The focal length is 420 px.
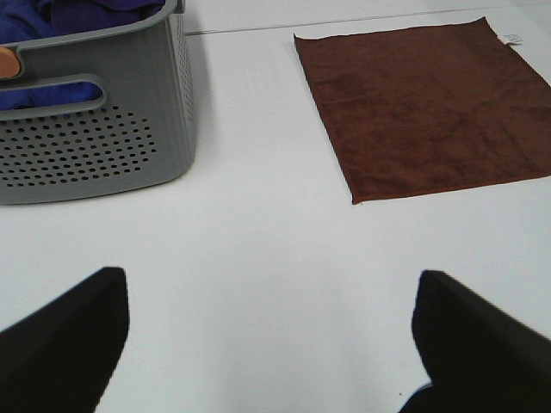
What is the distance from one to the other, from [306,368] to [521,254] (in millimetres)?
242

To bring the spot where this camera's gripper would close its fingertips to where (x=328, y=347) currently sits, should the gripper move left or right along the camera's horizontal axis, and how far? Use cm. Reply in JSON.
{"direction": "right", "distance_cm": 4.6}

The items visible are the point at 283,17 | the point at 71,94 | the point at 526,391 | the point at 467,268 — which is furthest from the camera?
the point at 283,17

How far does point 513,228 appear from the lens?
0.442 metres

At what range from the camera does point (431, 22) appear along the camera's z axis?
71.8 cm

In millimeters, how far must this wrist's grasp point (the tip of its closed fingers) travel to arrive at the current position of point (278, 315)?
273

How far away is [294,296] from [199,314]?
87 mm

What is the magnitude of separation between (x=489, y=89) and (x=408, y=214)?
0.874 feet

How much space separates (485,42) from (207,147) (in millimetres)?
474

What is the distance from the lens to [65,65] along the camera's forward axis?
13.00 inches

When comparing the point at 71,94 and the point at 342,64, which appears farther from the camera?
the point at 342,64

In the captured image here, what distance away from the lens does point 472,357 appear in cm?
9.3

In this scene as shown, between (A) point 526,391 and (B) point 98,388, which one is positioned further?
(B) point 98,388

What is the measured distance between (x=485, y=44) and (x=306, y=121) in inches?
13.37

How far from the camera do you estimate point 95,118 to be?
379mm

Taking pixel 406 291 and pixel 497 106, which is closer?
pixel 406 291

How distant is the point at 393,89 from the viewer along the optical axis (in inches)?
23.31

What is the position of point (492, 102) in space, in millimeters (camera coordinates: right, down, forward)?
(292, -114, 574)

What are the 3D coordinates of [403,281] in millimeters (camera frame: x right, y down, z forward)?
(122, 89, 403)

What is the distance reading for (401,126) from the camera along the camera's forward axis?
543 millimetres

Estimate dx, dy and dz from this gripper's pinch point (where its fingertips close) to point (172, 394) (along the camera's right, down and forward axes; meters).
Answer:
(-0.080, 0.132, 0.218)

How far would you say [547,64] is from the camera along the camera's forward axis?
634mm

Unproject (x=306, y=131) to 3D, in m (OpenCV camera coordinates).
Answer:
(0.042, -0.072, 0.540)

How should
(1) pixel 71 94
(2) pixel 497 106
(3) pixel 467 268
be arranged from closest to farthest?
(1) pixel 71 94
(3) pixel 467 268
(2) pixel 497 106

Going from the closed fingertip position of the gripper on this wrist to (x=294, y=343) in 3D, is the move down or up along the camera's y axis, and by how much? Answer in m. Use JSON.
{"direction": "down", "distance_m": 0.102}

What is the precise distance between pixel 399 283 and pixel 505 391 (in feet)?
1.097

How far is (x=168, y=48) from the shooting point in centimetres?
36.0
